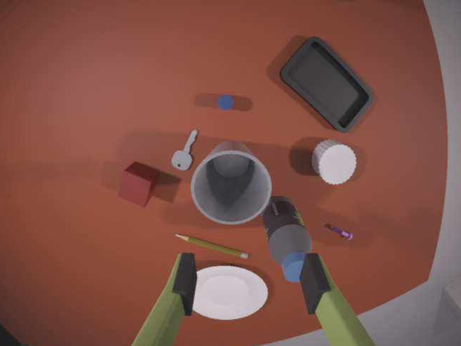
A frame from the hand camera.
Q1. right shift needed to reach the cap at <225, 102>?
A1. nope

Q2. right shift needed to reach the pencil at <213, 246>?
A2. nope

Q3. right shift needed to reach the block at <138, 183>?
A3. nope

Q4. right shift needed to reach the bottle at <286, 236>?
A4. yep

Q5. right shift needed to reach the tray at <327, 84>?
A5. yep

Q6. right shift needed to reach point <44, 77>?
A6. nope

